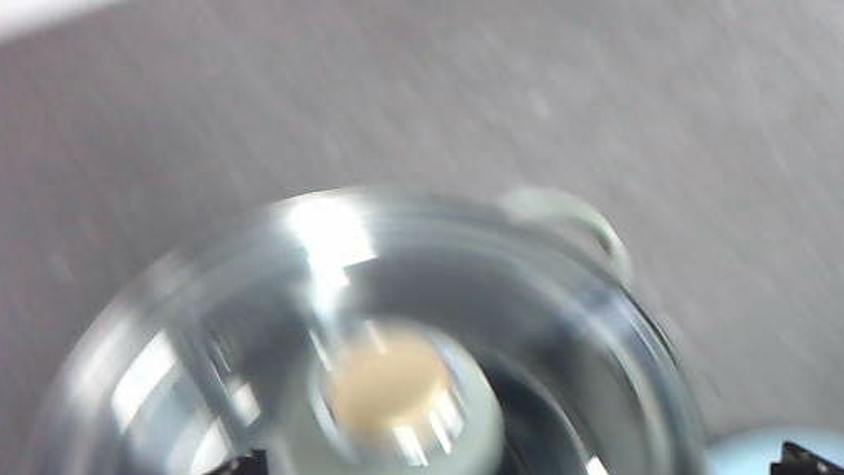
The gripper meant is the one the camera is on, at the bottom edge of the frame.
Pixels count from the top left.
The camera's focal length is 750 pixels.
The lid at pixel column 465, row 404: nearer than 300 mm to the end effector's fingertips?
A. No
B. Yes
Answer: B.
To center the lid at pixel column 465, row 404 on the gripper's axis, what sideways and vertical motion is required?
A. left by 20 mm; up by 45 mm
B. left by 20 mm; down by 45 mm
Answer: B.
